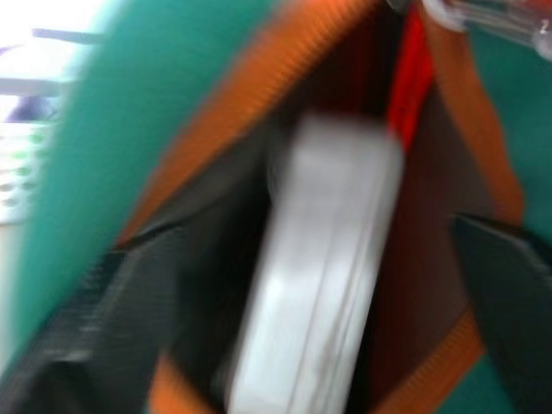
Q: From this vantage point, how far off is the white box at pixel column 316, row 283 (inches)? No need to be exact. Return JSON.
A: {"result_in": 4}
